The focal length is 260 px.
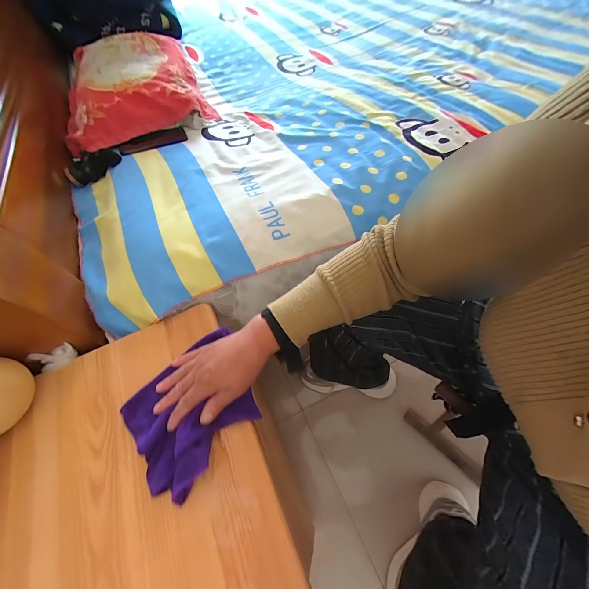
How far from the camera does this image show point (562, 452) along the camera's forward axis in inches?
7.91

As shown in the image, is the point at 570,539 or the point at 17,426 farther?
the point at 17,426

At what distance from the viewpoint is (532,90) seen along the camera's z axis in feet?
2.081

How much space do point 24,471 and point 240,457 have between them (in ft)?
0.905

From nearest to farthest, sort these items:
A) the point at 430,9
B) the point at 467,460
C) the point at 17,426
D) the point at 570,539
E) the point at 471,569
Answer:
the point at 570,539 < the point at 471,569 < the point at 17,426 < the point at 467,460 < the point at 430,9

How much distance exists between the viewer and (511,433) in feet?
1.123

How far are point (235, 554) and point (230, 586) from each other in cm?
2.2

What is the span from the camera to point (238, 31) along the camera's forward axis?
101.7 centimetres

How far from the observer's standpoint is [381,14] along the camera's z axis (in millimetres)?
936

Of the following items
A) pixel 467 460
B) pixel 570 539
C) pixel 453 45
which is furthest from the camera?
pixel 453 45

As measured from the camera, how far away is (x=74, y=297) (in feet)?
1.400

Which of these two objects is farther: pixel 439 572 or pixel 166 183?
pixel 166 183

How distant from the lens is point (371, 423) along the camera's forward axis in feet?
2.494

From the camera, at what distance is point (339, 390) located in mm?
760

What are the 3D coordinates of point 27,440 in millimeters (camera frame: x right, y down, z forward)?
(-355, 194, 351)

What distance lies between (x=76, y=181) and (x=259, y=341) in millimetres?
607

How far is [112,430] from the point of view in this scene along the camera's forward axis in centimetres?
34.7

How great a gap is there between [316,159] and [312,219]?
175 mm

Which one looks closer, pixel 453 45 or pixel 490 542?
pixel 490 542

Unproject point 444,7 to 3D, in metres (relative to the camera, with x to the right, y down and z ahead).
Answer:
(0.530, -1.015, 0.932)

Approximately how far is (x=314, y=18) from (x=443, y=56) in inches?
23.31

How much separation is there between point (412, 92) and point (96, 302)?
883 millimetres

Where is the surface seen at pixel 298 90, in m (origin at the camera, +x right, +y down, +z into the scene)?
(0.011, -0.617, 0.798)
